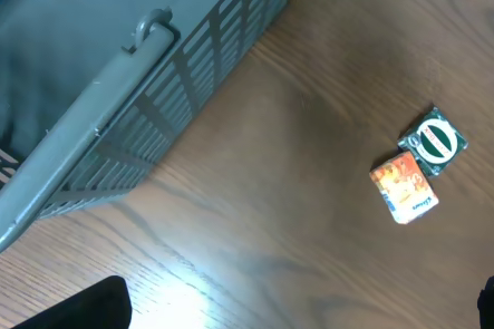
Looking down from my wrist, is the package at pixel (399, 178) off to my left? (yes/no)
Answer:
no
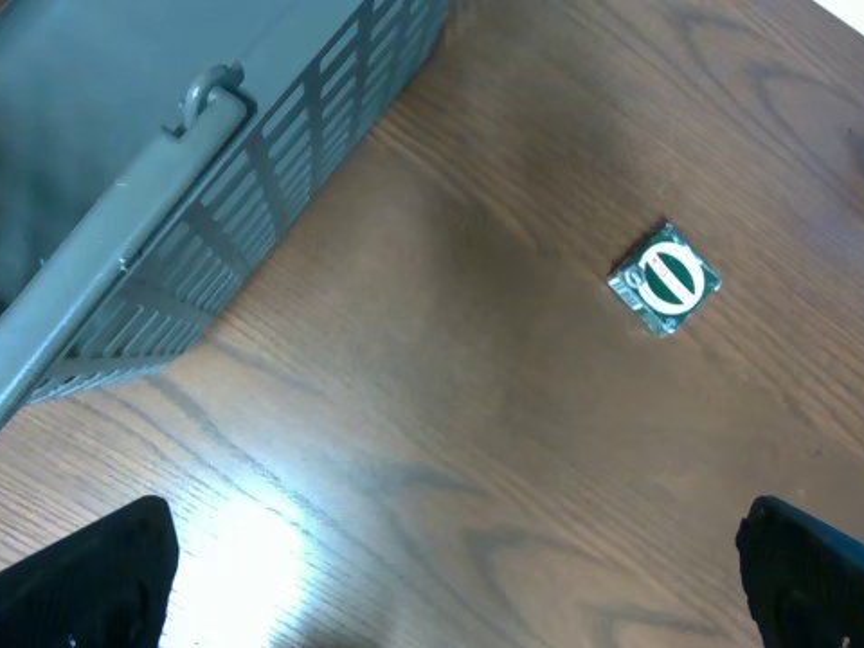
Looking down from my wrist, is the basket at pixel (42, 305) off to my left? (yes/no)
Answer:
yes
